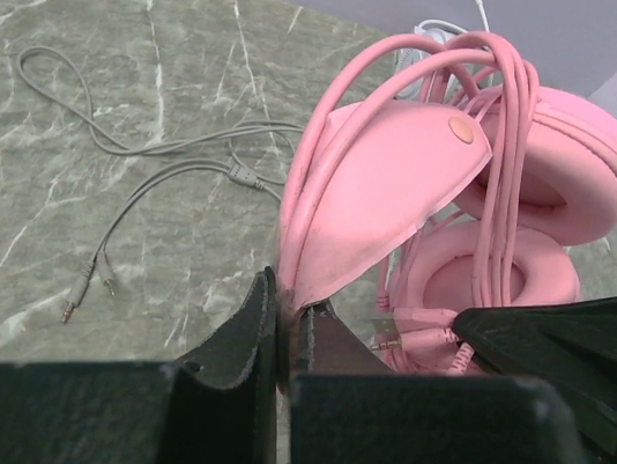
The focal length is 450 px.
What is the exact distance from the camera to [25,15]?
16.96 inches

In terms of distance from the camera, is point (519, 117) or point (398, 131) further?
point (519, 117)

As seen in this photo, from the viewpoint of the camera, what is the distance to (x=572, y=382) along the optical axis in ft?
0.516

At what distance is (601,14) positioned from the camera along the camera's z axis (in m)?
0.644

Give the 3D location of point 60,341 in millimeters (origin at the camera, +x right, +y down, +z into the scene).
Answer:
(-171, 76, 312)

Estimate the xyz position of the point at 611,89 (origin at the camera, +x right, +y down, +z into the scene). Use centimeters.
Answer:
(51.6, -24.2, 75.2)

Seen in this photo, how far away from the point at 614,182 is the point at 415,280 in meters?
0.098

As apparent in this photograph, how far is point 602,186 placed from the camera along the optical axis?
194mm

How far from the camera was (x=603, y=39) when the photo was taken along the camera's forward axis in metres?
0.685

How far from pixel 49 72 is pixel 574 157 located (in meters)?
0.429

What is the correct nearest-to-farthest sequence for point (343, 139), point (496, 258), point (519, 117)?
point (343, 139), point (519, 117), point (496, 258)

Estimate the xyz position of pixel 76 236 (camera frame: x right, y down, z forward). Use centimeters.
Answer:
(-17.9, 0.4, 35.0)

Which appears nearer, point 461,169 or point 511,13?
point 461,169

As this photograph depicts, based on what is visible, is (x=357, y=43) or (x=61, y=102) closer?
(x=61, y=102)

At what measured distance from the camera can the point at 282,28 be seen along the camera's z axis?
560mm

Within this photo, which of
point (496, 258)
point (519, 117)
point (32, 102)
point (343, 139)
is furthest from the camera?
point (32, 102)

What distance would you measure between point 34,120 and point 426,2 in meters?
0.506

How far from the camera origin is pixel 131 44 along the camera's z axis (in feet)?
1.508

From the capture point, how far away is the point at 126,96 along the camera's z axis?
1.404 ft

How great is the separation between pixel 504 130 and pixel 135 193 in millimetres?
305

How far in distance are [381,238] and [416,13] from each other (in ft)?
1.979

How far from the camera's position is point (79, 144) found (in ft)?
1.272

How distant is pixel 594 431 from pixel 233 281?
281 millimetres
